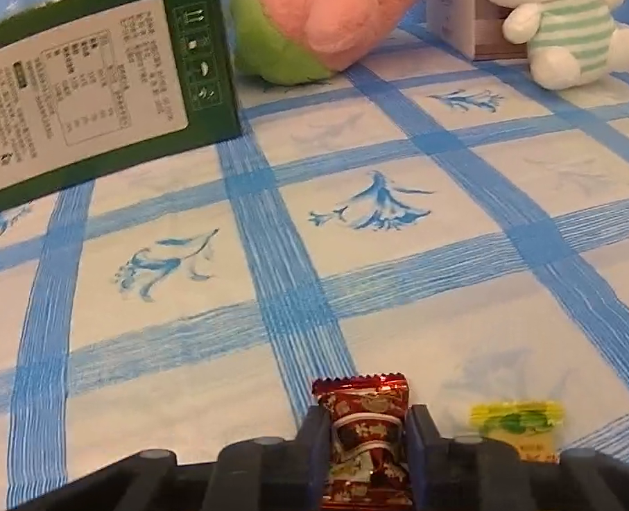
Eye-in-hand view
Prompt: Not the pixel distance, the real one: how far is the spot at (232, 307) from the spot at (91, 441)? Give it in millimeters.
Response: About 84 mm apart.

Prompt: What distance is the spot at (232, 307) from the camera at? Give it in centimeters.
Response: The spot at (232, 307) sits about 22.4 cm away.

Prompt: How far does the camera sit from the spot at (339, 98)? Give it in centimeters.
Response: That's 39.4 cm.

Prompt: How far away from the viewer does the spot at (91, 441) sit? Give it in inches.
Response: About 6.9 in.

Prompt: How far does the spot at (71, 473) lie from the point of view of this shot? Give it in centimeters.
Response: Maybe 16.6 cm.

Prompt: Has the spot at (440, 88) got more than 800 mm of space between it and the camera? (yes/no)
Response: No

